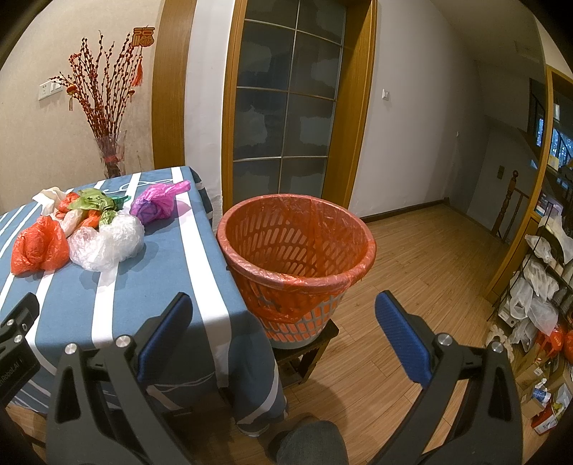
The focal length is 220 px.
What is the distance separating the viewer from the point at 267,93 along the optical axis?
1273 millimetres

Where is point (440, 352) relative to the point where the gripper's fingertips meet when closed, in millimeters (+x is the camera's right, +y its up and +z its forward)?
(55, -6, -73)

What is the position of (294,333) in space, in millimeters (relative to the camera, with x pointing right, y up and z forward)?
(17, -179, 367)

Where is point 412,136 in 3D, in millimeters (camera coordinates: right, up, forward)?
(1302, 990, 1810)

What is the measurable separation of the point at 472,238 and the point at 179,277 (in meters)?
3.248

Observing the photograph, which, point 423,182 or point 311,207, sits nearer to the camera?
point 311,207

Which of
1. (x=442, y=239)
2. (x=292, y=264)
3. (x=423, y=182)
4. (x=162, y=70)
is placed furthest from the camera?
(x=423, y=182)

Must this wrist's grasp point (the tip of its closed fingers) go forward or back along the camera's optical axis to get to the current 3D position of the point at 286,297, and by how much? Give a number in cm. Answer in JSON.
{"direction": "forward", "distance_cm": 16.4}

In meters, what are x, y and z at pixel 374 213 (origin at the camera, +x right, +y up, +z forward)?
(0.904, 0.201, 2.094)

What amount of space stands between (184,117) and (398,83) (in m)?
1.706

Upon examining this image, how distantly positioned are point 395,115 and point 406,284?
141.5 centimetres

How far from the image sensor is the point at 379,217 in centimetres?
215.5

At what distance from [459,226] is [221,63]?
10.793ft

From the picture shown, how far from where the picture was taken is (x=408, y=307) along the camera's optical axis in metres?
1.186

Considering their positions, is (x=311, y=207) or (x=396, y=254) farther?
(x=396, y=254)

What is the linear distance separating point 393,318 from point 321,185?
6.312 feet

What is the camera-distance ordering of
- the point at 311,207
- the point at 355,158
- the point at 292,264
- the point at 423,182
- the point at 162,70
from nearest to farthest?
the point at 311,207 < the point at 292,264 < the point at 162,70 < the point at 355,158 < the point at 423,182

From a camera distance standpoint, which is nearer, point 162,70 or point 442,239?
point 162,70

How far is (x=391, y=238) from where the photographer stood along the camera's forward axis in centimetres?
187.9

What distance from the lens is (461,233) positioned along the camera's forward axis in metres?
2.229

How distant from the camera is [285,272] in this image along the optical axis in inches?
23.38

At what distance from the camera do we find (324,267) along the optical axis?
0.533 meters

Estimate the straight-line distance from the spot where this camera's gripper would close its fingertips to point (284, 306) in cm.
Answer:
18.9

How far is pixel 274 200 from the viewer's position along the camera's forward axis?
1.617 feet

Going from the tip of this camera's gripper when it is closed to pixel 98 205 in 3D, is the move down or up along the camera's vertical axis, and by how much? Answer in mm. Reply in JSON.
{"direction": "up", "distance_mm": 85}

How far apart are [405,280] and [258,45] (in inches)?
75.89

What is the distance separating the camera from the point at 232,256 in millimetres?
304
